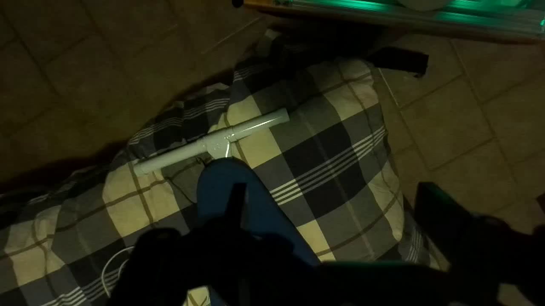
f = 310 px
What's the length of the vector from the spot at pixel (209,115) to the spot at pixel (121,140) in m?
0.768 metres.

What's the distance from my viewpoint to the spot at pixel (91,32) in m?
1.233 metres.

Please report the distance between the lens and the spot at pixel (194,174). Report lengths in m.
0.657 metres.

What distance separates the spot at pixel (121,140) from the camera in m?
1.304 metres.

